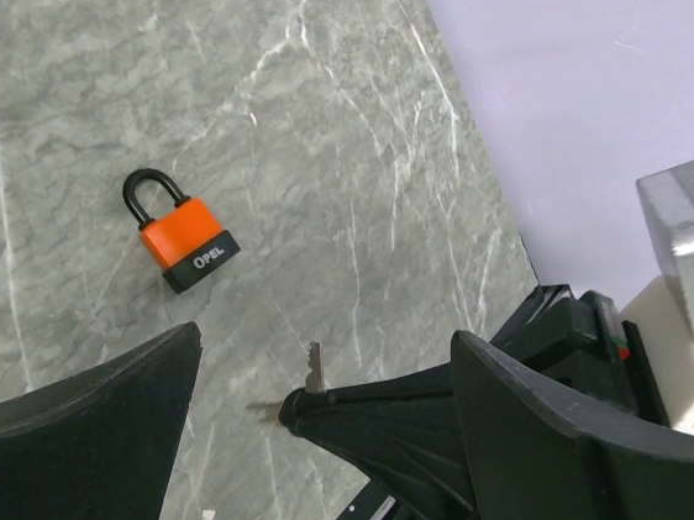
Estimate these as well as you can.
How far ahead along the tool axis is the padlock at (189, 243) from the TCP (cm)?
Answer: 11.3 cm
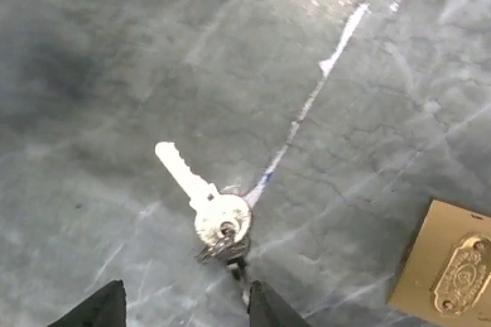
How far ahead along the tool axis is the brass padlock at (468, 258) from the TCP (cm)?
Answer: 0.5 cm
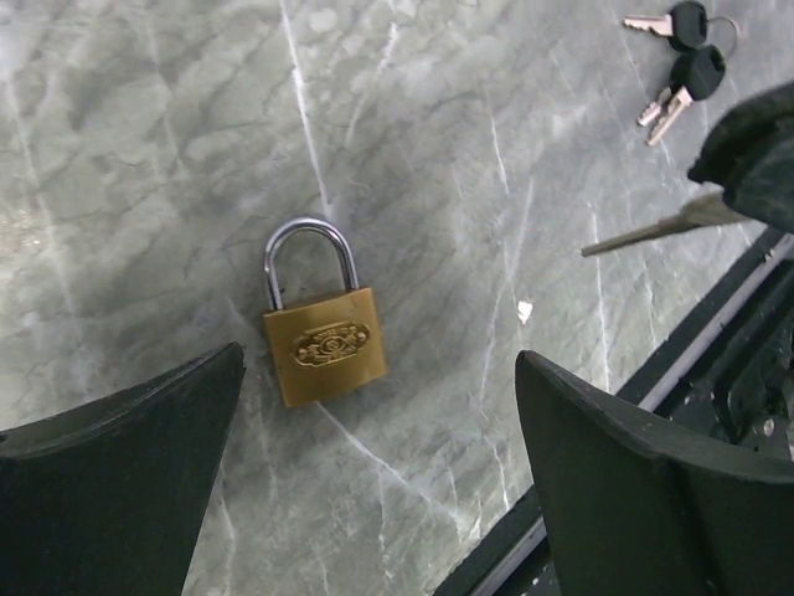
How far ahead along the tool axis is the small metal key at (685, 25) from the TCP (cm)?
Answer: 16.9 cm
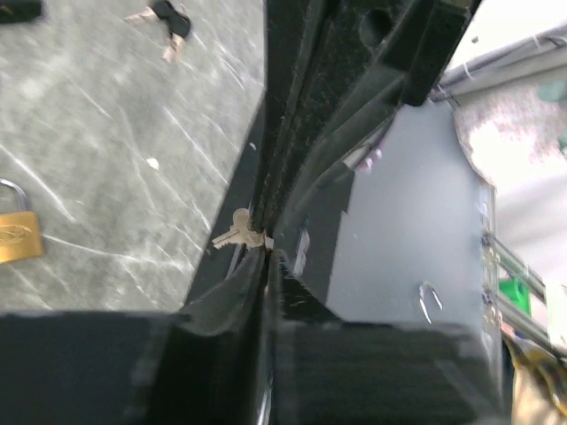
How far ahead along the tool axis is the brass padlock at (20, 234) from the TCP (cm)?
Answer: 5.0 cm
